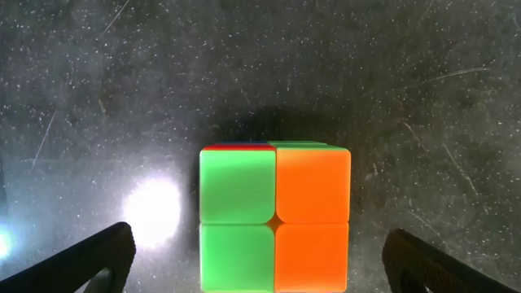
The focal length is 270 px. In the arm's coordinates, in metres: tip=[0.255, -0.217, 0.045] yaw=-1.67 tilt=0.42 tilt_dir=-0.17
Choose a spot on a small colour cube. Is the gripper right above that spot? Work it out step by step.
Small colour cube: pixel (275, 216)
Where the gripper would land: (259, 230)
Offset right in the picture: about 0.005 m
Offset up in the picture: about 0.009 m
Picture right, in the arm's axes = (cos(yaw), sin(yaw)) = (cos(-1.67), sin(-1.67)) = (-0.099, -0.995)
Picture up, in the arm's axes = (-sin(yaw), cos(yaw)) = (0.995, -0.099)
Move = offset right * picture right + offset up * picture up = 0.005 * (-0.099, -0.995) + 0.009 * (0.995, -0.099) = (0.008, -0.006) m
Target = tip + move = (0.255, -0.217) + (0.008, -0.006) = (0.263, -0.223) m
Distance to move = sqrt(0.008^2 + (-0.006)^2) = 0.010 m
Lined up (within 0.02 m)? 0.010 < 0.02, so yes
